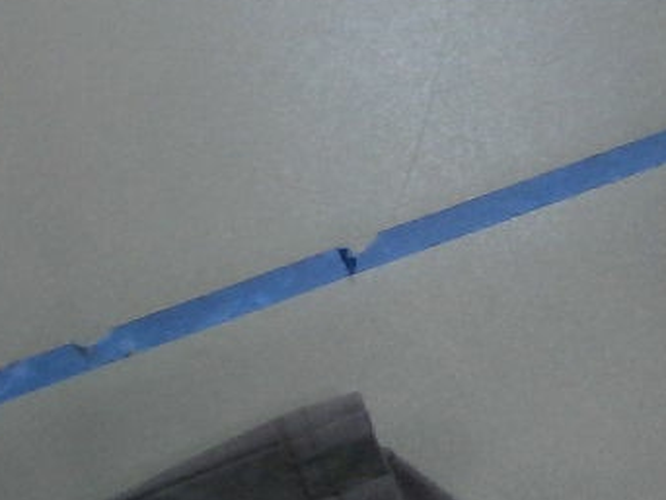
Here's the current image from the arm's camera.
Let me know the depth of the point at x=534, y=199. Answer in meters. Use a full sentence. The range from the camera to the point at x=534, y=199 is 0.259 m.
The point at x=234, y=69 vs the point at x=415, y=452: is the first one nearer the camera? No.
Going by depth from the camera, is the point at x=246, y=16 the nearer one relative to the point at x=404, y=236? No.
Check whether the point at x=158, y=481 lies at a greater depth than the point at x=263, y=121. No.
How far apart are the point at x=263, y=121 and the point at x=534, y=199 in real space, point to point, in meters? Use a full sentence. From the point at x=263, y=121 to the point at x=534, y=199 it is 0.086 m.
